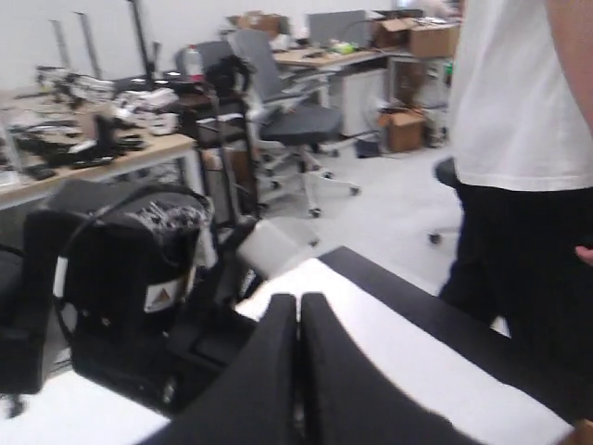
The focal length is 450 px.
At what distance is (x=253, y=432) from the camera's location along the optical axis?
62 mm

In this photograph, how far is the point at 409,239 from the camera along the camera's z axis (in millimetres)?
2226

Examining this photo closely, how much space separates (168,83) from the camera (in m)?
2.008

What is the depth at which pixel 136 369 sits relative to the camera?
0.218 metres

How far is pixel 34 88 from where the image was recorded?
3378mm

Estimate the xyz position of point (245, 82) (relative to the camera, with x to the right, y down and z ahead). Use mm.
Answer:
(-232, -535, 2042)

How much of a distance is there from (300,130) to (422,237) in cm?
86.3

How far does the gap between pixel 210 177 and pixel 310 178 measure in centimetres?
68.3

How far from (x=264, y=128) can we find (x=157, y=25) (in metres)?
1.808

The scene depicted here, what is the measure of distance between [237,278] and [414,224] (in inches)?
87.67

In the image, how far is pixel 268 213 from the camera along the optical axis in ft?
8.808

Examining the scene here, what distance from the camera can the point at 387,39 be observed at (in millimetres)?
3402

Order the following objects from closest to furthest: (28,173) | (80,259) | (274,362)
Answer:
1. (274,362)
2. (80,259)
3. (28,173)

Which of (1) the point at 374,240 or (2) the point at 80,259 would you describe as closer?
(2) the point at 80,259

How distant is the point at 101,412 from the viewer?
23.95 inches

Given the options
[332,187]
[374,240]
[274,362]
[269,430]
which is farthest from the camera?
[332,187]

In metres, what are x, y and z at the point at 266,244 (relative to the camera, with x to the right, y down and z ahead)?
(-0.014, 0.020, 0.212)

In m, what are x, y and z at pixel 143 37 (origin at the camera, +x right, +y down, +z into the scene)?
(-0.615, -0.655, 1.834)

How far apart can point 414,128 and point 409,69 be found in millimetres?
546

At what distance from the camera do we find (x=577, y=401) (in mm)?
532

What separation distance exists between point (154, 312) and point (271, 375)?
15.7 cm

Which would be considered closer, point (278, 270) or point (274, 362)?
point (274, 362)

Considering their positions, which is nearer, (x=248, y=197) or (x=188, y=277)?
(x=188, y=277)
